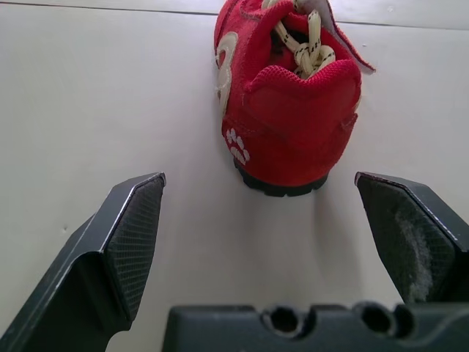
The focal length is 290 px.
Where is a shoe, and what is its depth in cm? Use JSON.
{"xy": [290, 77], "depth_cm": 8.7}
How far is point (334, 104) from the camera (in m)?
0.10
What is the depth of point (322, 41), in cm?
11.4
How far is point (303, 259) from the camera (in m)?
0.12
